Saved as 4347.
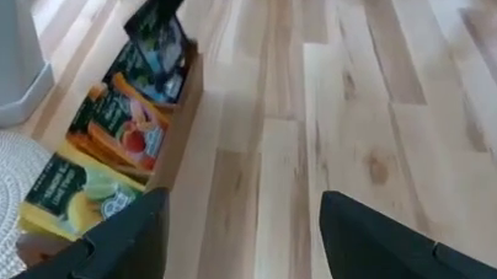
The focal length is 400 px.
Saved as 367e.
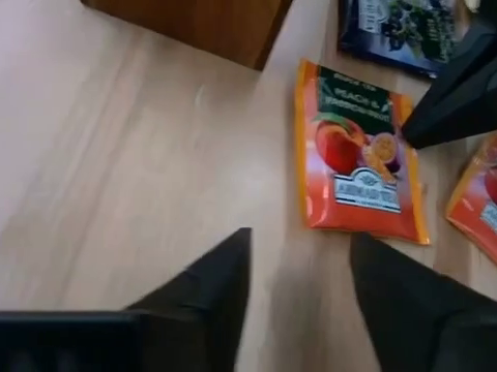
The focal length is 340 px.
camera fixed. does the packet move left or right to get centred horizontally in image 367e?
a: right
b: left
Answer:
b
